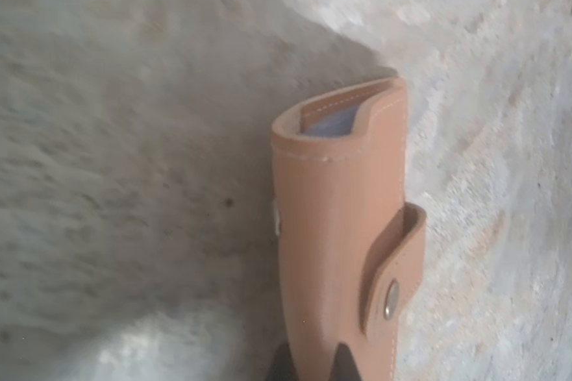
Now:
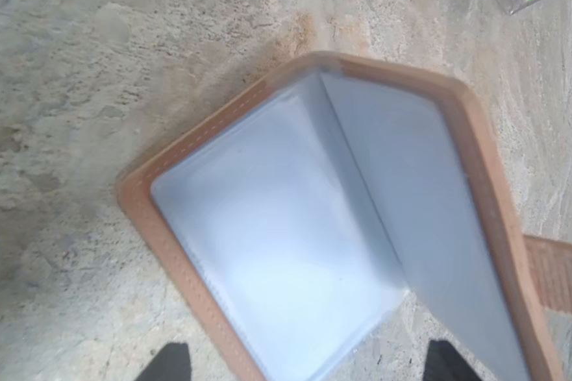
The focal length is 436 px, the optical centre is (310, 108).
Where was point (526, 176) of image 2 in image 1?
[570, 363]
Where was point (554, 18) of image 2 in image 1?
out of view
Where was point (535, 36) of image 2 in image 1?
out of view
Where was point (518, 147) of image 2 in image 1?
out of view
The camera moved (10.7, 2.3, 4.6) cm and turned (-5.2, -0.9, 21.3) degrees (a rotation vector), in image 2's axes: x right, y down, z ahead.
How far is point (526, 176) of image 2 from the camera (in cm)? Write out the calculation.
In image 1: (570, 363)
Lens distortion: small, but non-square pixels can throw off triangulation
Depth by eye ≈ 30.5 cm
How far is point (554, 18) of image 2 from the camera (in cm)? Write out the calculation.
In image 1: out of view, so can't triangulate
Depth by eye ≈ 34.5 cm
